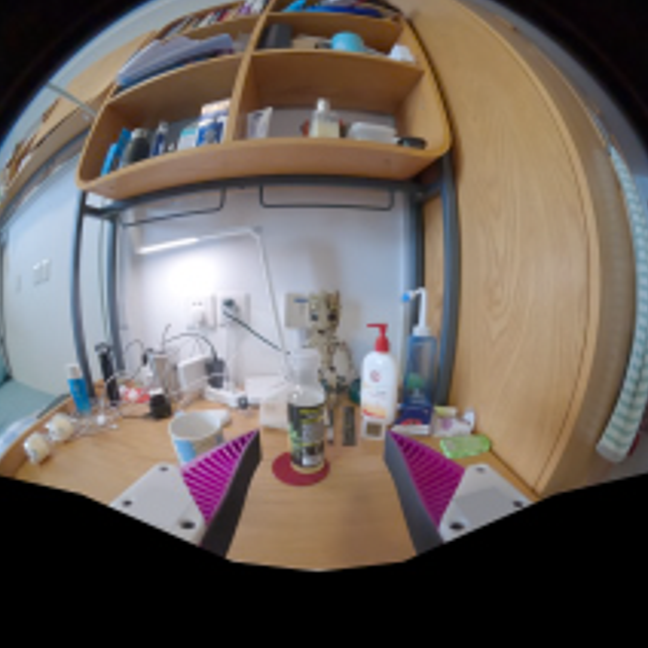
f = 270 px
whats closer to the camera the wooden tabletop seen at (319, 518) or the white pump bottle seen at (377, 389)
wooden tabletop
whats closer to the camera the spot at pixel (139, 313) or the spot at pixel (273, 423)
spot at pixel (273, 423)
whats closer to the camera the spot at pixel (502, 453) or the spot at pixel (441, 239)
spot at pixel (502, 453)
Camera distance of the spot at pixel (258, 276), in cm?
65.5
Can you tell how far the spot at pixel (120, 212) is from the camera, in cm?
56.0
In this picture, how far from the camera is the spot at pixel (255, 200), in cm?
61.9
